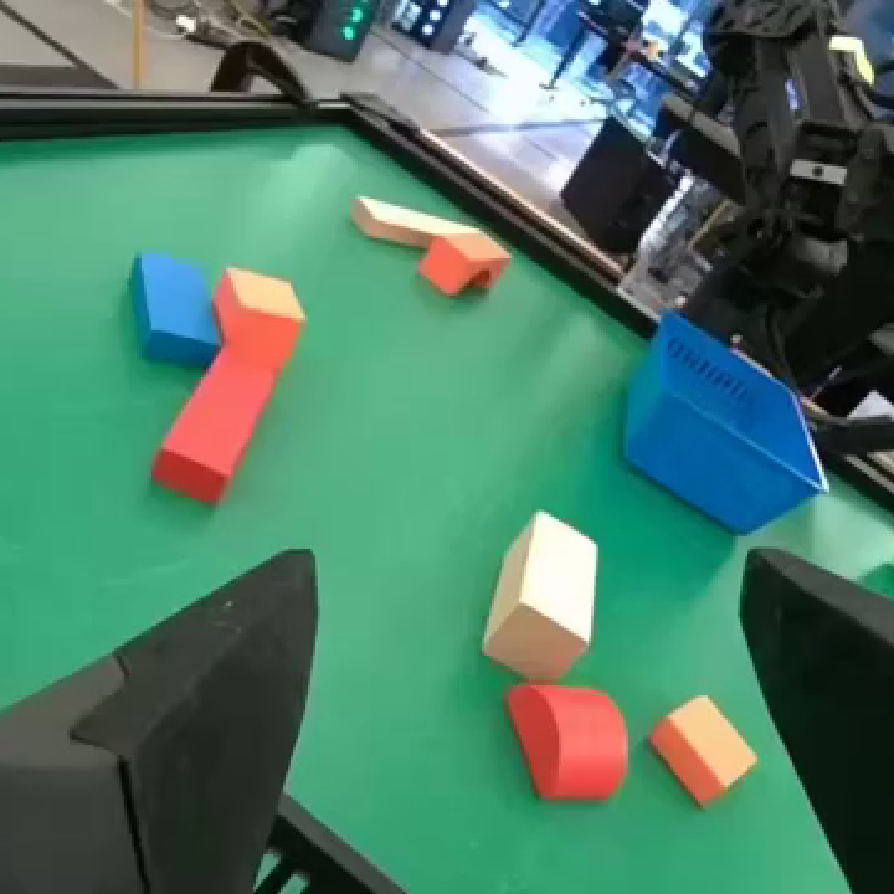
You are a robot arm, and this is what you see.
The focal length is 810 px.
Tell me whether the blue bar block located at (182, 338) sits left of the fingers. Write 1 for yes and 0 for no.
1

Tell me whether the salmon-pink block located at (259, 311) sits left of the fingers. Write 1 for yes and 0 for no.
1

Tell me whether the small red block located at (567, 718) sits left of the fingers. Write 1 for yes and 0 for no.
0

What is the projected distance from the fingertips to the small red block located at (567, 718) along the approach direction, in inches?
4.7

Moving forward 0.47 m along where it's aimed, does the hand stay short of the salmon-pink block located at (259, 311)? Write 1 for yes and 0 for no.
0

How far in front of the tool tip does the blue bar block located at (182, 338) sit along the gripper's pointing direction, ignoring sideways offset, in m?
0.228

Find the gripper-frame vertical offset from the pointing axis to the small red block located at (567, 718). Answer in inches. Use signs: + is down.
4.5

